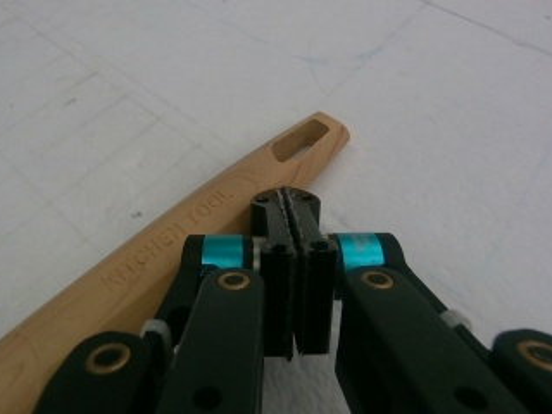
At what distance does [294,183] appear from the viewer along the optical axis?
103 millimetres

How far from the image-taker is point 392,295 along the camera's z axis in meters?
0.064

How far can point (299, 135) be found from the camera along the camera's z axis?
0.114 m

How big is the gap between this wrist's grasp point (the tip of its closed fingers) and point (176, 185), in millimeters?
33

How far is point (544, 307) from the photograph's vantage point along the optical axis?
0.349 feet

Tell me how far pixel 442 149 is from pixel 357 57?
2.03 inches

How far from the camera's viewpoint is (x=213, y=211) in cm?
8.9

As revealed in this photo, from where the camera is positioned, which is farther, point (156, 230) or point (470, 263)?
point (470, 263)

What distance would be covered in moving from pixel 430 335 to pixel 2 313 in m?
0.101

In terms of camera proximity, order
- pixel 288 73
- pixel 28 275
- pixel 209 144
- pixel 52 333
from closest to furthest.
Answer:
pixel 52 333, pixel 28 275, pixel 209 144, pixel 288 73

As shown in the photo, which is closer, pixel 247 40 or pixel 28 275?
pixel 28 275

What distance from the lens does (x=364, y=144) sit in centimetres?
13.2

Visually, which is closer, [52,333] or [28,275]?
[52,333]

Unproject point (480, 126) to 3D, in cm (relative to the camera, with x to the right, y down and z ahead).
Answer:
(7.2, -2.9, 13.9)

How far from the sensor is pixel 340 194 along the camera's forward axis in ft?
0.396

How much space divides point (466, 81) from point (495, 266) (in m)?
0.077

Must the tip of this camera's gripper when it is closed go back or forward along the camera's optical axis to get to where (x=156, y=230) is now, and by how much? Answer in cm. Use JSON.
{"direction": "back", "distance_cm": 2.9}

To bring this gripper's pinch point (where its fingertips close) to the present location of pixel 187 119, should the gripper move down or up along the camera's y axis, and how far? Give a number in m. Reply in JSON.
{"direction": "up", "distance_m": 0.037}

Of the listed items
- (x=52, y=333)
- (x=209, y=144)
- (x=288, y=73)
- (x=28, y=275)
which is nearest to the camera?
(x=52, y=333)

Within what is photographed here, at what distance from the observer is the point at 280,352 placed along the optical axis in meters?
0.074

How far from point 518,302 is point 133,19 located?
17.4cm

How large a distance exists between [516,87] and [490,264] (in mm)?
80

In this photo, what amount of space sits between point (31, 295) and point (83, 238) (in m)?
0.020

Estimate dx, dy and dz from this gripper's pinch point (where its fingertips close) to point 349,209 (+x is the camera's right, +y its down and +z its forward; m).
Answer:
(0.023, -0.006, 0.005)

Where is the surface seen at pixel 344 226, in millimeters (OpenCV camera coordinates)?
(20, 6, 115)

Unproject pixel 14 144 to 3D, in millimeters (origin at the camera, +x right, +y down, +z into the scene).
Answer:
(-89, -22, 120)

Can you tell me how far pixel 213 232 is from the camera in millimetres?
87
